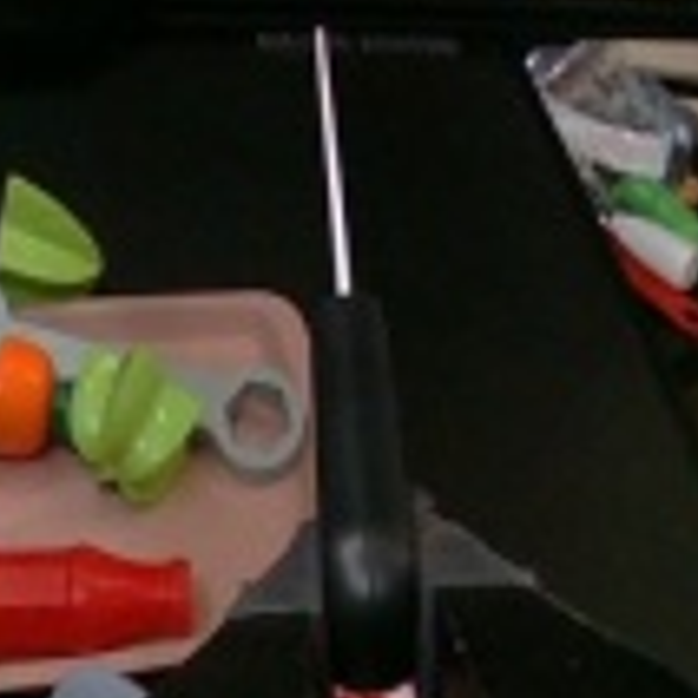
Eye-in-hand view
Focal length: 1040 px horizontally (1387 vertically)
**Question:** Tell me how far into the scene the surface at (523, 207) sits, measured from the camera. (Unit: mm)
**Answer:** Roughly 535 millimetres

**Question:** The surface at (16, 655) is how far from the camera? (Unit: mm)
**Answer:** Roughly 330 millimetres

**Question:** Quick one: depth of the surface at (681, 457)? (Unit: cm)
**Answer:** Roughly 44.0 centimetres

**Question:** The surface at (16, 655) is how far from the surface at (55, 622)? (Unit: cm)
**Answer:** Roughly 1.5 centimetres

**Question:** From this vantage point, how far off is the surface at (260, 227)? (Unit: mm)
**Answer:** Roughly 496 millimetres

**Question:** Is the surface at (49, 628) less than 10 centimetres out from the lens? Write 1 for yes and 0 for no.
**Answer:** 0

